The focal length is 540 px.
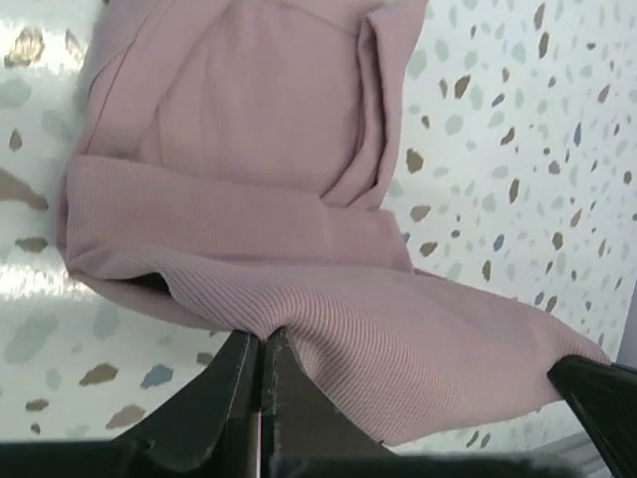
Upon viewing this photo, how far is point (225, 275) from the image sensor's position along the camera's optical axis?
0.149 m

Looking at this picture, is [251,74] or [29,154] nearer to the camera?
[29,154]

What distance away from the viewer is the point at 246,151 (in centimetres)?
29.0

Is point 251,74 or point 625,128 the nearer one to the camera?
point 251,74

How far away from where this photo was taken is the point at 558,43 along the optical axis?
1.497 ft

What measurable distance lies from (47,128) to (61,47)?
1.40 inches

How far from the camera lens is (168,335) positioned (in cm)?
28.7

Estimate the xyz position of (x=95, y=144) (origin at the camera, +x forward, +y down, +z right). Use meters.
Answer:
(0.233, -0.042, -0.099)

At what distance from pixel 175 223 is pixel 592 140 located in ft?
1.430

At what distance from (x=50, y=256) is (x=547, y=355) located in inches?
8.85

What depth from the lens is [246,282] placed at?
0.474 feet

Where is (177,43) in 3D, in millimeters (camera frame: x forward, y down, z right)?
(242, -89, -65)

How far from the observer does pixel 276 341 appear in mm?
125

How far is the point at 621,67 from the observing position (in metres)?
0.529

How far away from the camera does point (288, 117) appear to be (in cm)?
30.2

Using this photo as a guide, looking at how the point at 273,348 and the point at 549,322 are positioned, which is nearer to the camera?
the point at 273,348

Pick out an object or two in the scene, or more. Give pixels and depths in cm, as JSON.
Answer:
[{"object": "pink cloth", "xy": [271, 91], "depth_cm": 29.2}]

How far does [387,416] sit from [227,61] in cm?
19.3
